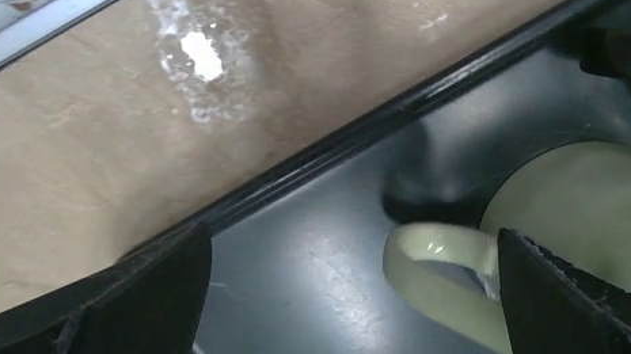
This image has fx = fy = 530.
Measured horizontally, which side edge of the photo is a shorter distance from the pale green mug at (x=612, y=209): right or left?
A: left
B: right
B
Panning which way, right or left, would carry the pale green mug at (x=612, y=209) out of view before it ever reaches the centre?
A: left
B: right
A
